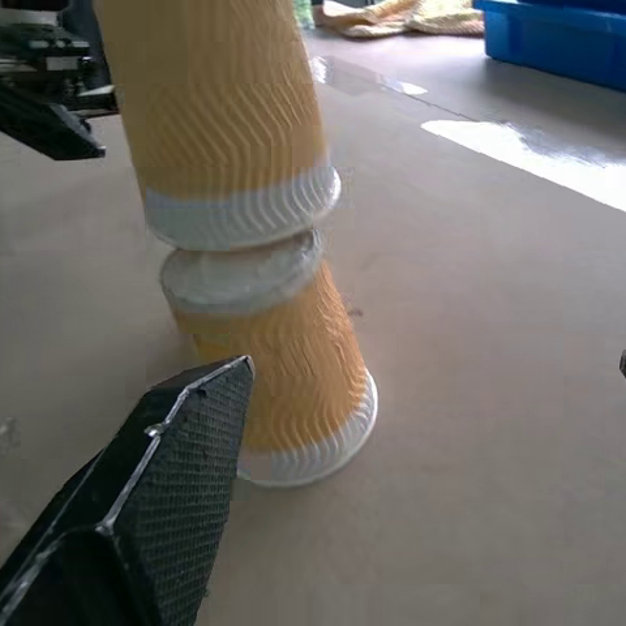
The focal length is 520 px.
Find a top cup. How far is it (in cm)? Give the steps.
Position in the image: (219, 116)
Opposite edges: (127, 135), (314, 91)
Span in pixels = √((314 − 127)² + (135 − 91)²) = 192 px
True span ≈ 5.3 cm
Distance from the camera = focal length × true span ÷ span in pixels = 520 × 5.3 ÷ 192 = 14.4 cm
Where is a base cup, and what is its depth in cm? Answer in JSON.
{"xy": [288, 378], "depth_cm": 16.9}
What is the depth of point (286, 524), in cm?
17.6
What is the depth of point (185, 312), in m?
0.16
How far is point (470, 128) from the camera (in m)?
0.43
